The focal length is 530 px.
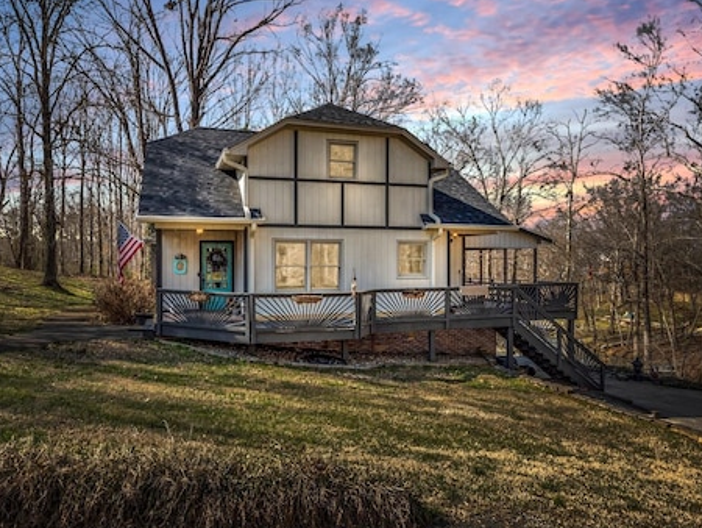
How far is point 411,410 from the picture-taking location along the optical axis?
361 inches

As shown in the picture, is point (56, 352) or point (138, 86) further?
point (138, 86)

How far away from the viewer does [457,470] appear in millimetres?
6277

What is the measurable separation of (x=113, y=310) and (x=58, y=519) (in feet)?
41.9

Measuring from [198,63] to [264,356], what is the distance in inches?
726

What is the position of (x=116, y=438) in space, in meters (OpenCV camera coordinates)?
(-2.67, 1.97, 5.89)

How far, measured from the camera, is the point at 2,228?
4899cm

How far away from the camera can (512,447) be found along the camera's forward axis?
764 centimetres

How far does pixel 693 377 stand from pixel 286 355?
2757cm

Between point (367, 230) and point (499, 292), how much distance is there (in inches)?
181

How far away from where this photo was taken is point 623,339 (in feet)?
132

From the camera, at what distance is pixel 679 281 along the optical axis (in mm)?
37023

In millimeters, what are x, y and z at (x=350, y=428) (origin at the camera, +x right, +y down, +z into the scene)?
(-17, 2347, 7520)

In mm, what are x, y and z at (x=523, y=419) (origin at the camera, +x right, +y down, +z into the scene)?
(3051, 2753, 9456)

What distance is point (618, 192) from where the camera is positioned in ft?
102

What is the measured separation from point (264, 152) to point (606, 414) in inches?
438

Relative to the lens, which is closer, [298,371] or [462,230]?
[298,371]

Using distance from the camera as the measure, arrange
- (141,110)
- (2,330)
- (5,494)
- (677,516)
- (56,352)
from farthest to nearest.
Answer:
(141,110)
(2,330)
(56,352)
(677,516)
(5,494)

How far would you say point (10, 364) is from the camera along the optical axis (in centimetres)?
921

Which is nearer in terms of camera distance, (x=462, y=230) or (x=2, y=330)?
(x=2, y=330)

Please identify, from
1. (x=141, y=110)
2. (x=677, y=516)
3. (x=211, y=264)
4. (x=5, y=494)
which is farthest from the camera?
(x=141, y=110)

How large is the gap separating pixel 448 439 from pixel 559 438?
2119 millimetres

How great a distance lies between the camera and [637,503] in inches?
233
